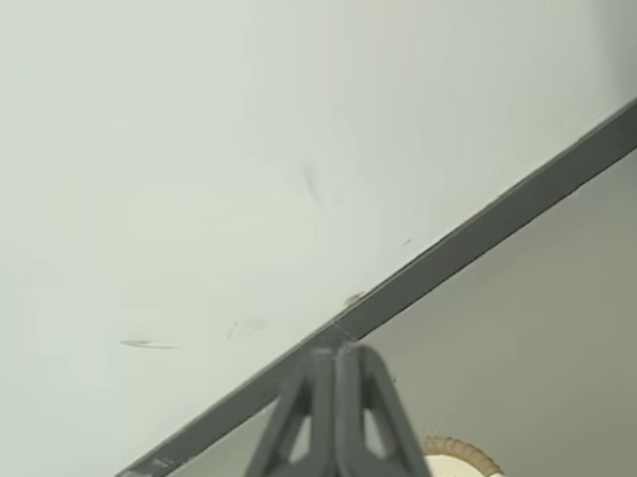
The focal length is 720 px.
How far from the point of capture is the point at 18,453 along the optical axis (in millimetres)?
814

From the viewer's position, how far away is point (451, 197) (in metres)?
0.654

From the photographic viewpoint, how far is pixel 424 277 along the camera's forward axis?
0.708 meters

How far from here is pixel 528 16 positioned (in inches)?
21.74

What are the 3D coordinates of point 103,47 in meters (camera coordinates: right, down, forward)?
(-0.149, -0.132, 0.524)

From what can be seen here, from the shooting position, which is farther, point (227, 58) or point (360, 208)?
point (360, 208)

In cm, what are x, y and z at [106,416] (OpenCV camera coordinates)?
(-23.7, 19.9, 79.1)

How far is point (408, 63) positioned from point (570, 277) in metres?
0.225

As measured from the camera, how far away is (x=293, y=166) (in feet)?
2.002

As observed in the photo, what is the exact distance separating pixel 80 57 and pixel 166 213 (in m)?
0.148

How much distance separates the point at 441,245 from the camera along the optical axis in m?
0.689

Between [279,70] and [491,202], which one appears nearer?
[279,70]

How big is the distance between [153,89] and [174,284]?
0.649 ft

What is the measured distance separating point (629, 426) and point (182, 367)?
0.439m

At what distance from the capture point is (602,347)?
0.560m

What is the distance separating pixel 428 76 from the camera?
574mm

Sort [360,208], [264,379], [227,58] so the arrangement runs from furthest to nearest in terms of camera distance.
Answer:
[264,379] → [360,208] → [227,58]

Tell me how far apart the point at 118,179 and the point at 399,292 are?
28.9 centimetres

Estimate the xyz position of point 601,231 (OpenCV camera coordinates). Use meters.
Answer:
(0.239, -0.005, 0.626)

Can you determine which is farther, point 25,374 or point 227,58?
point 25,374

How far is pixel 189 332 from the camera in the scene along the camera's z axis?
722mm

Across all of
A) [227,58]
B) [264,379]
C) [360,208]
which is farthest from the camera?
[264,379]

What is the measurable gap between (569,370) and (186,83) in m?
0.366
